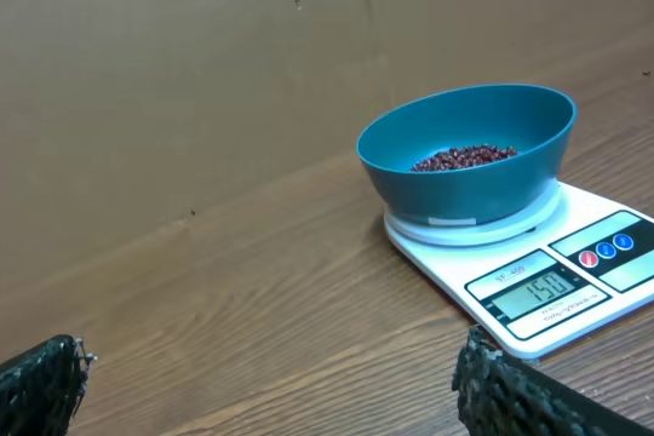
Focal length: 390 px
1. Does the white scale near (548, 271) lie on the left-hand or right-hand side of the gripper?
right
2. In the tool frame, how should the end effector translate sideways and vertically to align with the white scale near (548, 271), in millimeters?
193 mm to the right, then 81 mm down
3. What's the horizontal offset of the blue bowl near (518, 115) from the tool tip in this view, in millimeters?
224 mm to the right
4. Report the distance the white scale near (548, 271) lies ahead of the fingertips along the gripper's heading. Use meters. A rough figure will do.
0.16 m
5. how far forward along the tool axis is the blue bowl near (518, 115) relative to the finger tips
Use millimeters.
293 mm
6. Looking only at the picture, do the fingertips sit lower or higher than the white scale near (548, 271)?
lower
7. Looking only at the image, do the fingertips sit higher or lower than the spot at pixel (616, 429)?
higher
